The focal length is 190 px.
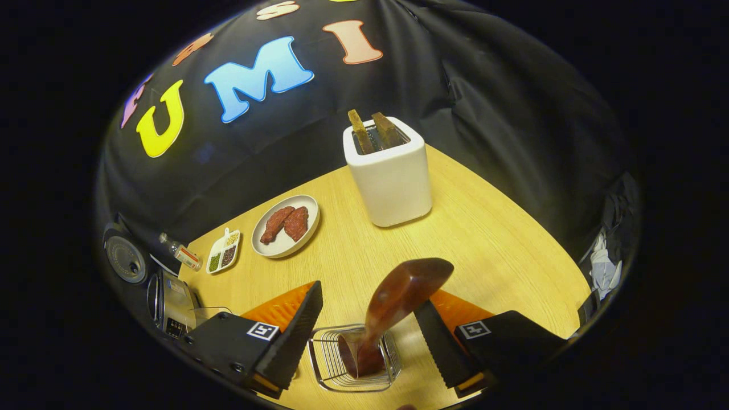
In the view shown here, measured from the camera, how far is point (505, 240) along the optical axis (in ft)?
0.770

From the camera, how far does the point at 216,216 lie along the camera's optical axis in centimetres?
59.6

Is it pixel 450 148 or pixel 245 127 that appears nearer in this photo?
pixel 245 127

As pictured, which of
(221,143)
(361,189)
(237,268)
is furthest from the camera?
(221,143)

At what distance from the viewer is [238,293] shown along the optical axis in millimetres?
312

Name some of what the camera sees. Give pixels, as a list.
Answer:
- wooden spoon (393, 305)

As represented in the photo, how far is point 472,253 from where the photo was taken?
0.244 m

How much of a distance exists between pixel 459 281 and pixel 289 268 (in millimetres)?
314

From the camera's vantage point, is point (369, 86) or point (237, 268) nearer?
point (237, 268)

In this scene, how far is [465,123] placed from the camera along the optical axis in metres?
0.604

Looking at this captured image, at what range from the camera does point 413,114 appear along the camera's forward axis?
650mm

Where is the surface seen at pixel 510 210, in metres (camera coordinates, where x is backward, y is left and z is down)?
(-0.270, -0.272, 0.006)

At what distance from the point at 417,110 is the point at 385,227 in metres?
0.606

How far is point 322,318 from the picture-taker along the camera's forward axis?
23.7 centimetres

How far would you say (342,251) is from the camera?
1.084 ft

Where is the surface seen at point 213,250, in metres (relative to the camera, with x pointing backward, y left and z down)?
(-0.451, 0.528, 0.166)

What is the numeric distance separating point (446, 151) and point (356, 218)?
0.570 m

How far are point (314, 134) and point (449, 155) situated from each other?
0.559 m
